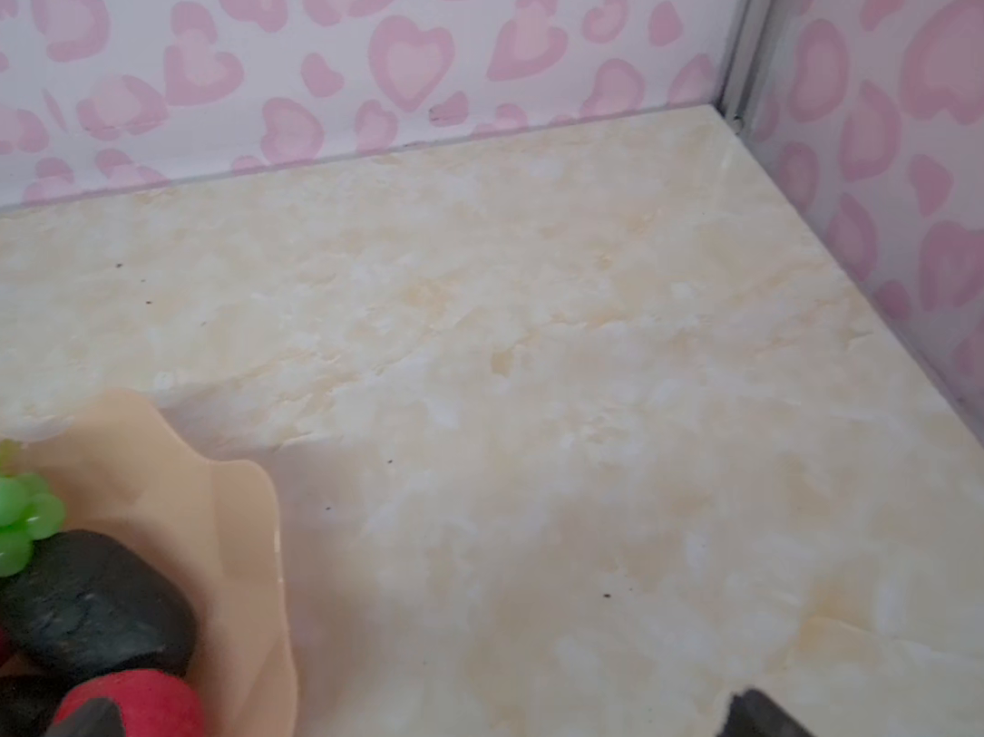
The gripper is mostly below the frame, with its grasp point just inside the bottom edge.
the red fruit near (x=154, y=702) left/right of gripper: left
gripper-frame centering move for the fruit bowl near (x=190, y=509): left: 0.11m, then down: 0.10m
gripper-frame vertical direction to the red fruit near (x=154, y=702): down
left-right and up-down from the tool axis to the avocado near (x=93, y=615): left: 0.13m, then down: 0.11m
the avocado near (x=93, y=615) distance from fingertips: 0.22m
